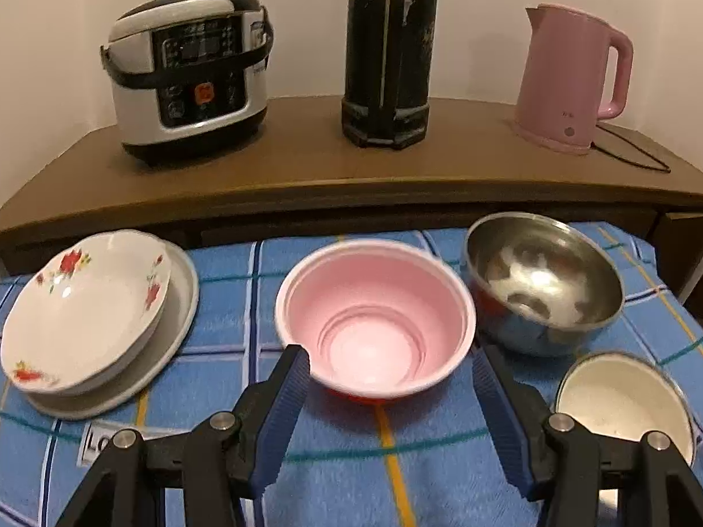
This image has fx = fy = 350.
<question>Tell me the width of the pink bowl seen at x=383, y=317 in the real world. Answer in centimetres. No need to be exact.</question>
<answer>Probably around 11 cm.</answer>
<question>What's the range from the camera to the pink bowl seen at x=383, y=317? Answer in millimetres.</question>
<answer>It's about 256 mm away.</answer>
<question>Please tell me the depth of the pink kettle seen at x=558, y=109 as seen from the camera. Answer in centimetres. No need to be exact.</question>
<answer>Its depth is about 45 cm.</answer>
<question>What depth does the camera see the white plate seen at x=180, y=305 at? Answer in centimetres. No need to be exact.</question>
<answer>24 cm from the camera.</answer>
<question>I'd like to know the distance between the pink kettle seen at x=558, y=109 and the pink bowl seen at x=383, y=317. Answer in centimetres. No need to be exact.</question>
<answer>It's about 42 cm.</answer>
